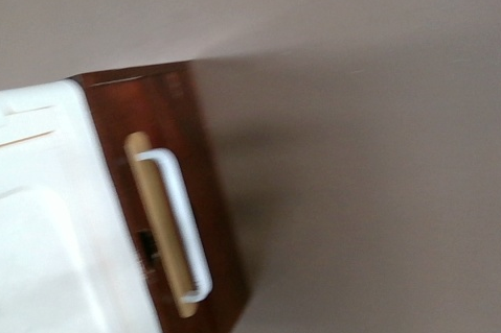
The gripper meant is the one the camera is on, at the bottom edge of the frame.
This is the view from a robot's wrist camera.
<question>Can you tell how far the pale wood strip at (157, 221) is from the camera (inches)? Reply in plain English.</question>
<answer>The range from the camera to the pale wood strip at (157, 221) is 16.0 inches.</answer>
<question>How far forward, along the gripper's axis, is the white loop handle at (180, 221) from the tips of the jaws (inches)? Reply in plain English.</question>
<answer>Moving straight along its axis, the tool tip reaches the level of the white loop handle at (180, 221) after 9.7 inches.</answer>
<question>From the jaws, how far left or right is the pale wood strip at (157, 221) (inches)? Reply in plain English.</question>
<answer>Seen from the wrist camera, the pale wood strip at (157, 221) is offset from the fingertips by 1.1 inches to the left.</answer>
